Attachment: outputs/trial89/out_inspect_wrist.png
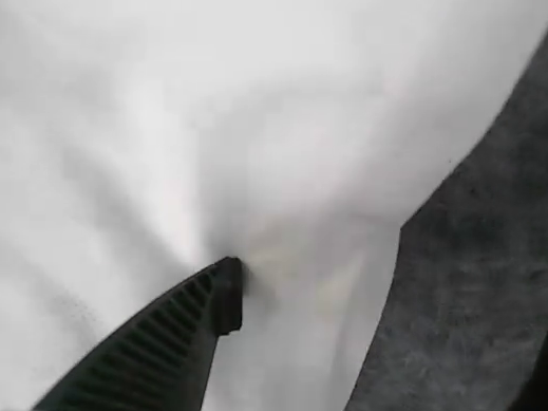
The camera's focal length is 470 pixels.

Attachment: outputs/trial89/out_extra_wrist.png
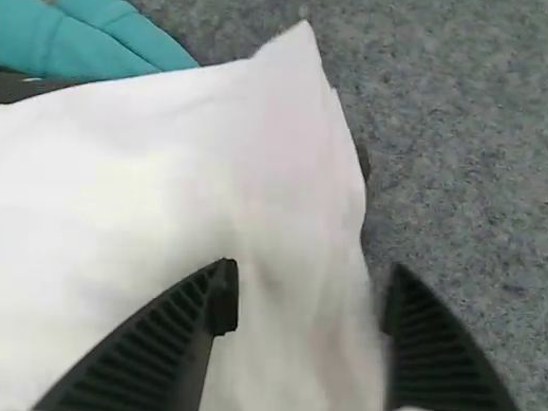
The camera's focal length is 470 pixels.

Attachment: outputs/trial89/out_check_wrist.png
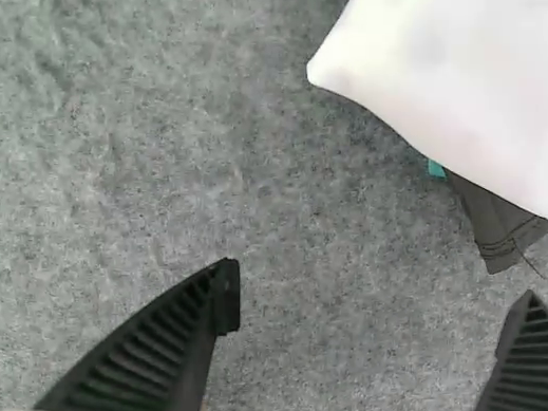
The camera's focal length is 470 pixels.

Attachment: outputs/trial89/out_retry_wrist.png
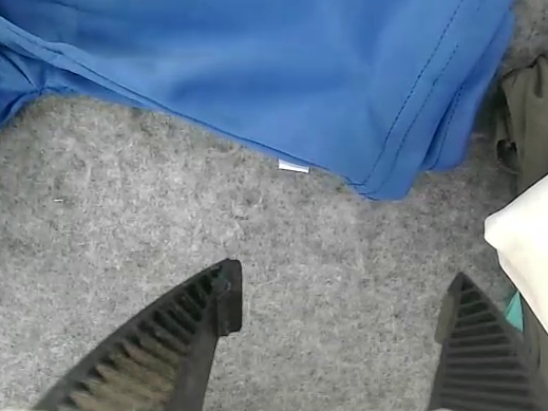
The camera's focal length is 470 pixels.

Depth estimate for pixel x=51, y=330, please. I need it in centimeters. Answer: 24.0 cm
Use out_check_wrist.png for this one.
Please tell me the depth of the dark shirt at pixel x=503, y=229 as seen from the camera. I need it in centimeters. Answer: 17.4 cm
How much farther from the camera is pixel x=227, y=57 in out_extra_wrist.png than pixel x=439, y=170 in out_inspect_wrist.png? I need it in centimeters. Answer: 12.2 cm
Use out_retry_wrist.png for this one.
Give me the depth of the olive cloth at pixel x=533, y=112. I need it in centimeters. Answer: 19.1 cm
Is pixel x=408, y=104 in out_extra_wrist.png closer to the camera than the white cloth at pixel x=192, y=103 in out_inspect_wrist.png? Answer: no
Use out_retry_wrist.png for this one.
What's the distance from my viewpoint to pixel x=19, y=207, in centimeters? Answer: 22.5 cm
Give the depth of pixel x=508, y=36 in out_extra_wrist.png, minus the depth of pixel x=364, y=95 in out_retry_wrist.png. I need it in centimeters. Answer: 4.3 cm
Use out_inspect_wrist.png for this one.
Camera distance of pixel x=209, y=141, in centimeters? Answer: 12.8 cm
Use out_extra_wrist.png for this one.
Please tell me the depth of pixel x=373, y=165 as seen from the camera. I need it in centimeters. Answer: 22.7 cm
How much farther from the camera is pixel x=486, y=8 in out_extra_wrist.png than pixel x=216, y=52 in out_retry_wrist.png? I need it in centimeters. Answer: 5.1 cm
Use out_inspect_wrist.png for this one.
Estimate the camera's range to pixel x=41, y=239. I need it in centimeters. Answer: 13.5 cm
